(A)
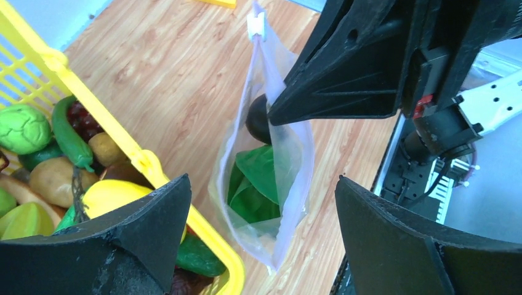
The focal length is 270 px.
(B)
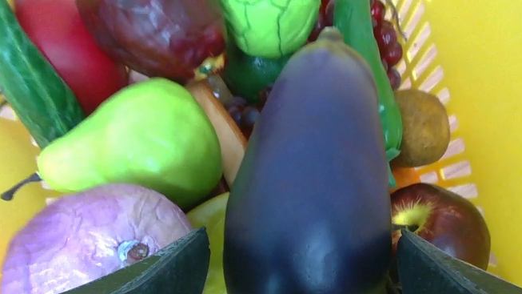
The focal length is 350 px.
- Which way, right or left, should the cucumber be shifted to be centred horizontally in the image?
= right
